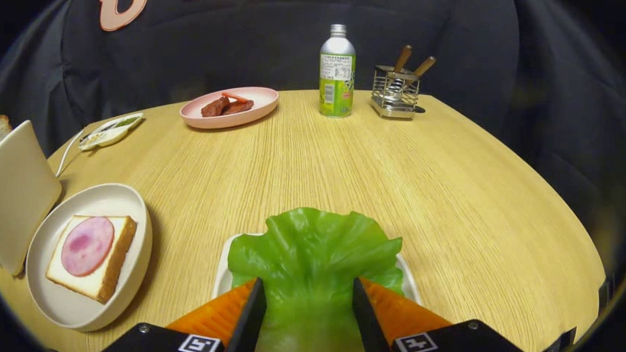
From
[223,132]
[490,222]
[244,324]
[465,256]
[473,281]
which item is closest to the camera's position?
[244,324]

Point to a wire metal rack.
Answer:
[394, 94]

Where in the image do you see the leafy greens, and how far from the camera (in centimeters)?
(312, 264), 15.0 centimeters

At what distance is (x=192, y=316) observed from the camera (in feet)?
0.274

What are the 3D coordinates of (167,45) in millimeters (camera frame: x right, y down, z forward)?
(-467, -497, 545)

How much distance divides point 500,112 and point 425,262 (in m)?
0.790

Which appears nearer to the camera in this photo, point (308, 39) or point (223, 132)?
point (223, 132)

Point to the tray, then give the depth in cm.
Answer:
(408, 278), 14.3 cm

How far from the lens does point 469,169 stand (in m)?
0.287

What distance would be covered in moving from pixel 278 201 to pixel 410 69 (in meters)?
0.643

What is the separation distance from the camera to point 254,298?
0.110m

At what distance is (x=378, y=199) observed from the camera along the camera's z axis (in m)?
0.237

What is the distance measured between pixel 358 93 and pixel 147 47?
73.0 centimetres

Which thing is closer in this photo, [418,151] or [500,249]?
[500,249]

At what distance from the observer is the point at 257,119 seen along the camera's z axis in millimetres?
411

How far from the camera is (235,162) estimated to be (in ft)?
0.990

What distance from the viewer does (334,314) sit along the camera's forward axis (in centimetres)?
12.4

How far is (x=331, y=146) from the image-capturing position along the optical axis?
338mm

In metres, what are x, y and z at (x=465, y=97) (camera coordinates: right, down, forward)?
(0.497, -0.301, 0.617)

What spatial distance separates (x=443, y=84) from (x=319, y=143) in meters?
0.561
